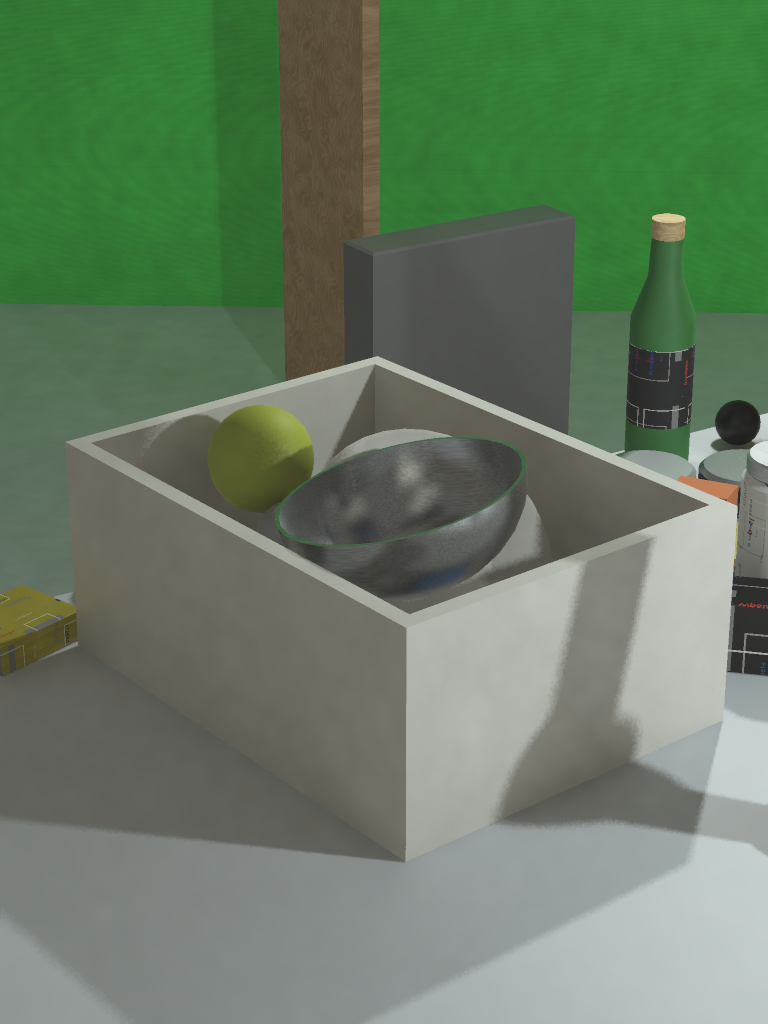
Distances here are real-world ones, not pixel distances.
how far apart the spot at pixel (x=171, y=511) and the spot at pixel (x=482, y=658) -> Best guess: 0.27 m.
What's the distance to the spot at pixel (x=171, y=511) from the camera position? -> The depth is 1.57 m.
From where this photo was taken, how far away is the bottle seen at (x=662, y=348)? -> The bottle seen at (x=662, y=348) sits about 2.02 m away.
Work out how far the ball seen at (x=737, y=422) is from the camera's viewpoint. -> About 2.09 m.
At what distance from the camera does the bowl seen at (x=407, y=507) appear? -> 1.62 m from the camera.
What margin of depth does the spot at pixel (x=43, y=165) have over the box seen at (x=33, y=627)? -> 3.24 m behind.
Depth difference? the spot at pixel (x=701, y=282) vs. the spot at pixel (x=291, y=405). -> I'd say 3.21 m.
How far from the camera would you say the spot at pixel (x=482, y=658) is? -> It's 1.44 m away.
